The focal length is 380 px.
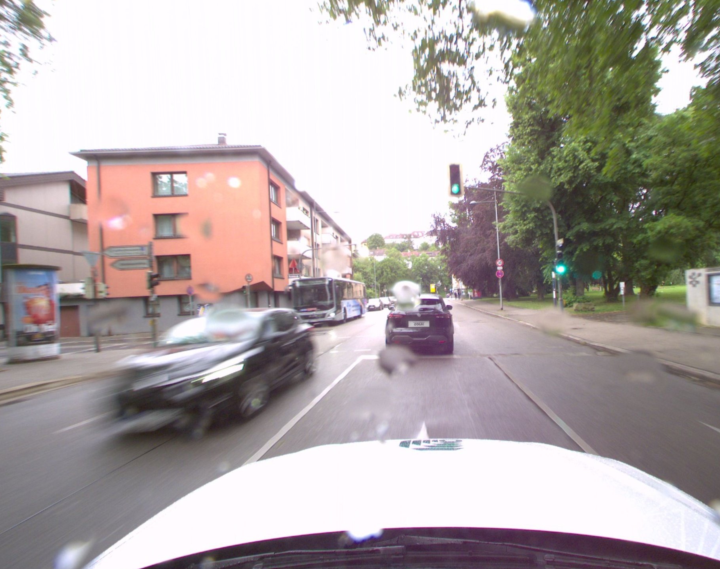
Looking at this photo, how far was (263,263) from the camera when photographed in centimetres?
2758

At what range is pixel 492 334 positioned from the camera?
14.3 metres

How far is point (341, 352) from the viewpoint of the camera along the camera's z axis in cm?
1095

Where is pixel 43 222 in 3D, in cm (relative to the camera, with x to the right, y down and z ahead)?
(-2336, -453, 3386)

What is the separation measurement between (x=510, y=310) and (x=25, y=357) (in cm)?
2552

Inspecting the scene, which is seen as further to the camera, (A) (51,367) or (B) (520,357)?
(A) (51,367)

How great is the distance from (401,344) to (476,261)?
33.7 meters

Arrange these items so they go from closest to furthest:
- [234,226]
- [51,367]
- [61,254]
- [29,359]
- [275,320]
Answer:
[275,320], [51,367], [29,359], [234,226], [61,254]

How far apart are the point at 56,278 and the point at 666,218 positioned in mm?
27361

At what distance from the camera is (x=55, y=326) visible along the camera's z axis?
15443 millimetres

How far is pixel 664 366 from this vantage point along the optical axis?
6885 mm

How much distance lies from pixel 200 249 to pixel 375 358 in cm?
2179

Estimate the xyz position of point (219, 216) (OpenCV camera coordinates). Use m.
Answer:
(-9.11, -4.50, 27.97)

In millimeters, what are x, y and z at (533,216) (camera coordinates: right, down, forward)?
(10848, -4211, 22598)

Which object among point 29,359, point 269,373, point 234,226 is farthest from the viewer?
point 234,226

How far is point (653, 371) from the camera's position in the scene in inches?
256

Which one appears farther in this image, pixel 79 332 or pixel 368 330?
pixel 79 332

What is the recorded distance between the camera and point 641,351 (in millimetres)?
8098

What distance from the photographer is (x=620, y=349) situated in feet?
28.6

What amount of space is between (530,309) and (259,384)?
83.1 feet

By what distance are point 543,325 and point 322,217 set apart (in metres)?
35.2

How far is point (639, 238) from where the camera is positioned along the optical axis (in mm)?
20510

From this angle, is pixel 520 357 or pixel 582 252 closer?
pixel 520 357
